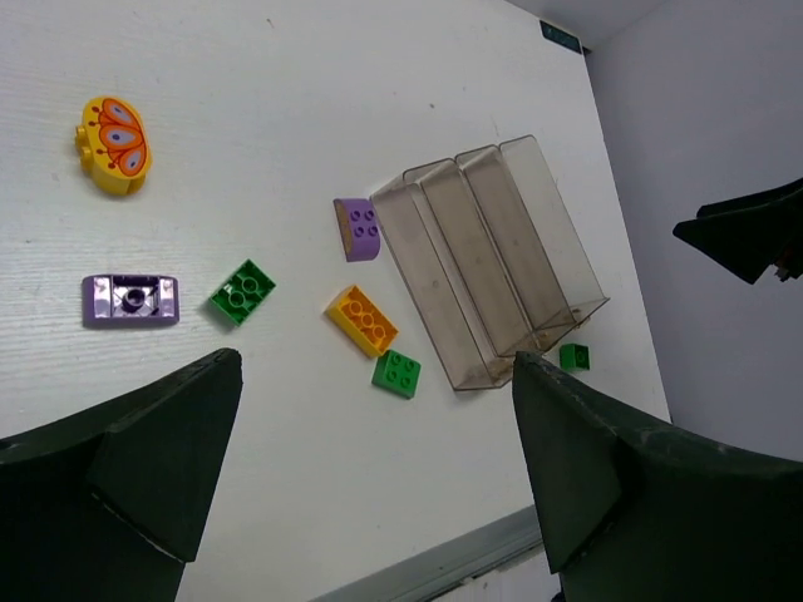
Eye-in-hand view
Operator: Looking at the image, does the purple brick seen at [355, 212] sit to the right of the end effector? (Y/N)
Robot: N
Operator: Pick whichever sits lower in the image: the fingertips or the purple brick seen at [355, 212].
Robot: In the image, the fingertips appear lower than the purple brick seen at [355, 212].
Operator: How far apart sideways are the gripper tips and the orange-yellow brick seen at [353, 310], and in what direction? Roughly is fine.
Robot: Maybe 3 centimeters to the left.
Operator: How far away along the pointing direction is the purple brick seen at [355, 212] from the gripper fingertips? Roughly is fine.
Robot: Something like 29 centimeters.
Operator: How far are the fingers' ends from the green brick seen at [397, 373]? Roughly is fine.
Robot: About 31 centimeters from the green brick seen at [397, 373].
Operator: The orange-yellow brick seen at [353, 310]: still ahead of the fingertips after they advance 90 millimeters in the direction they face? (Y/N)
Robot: Y
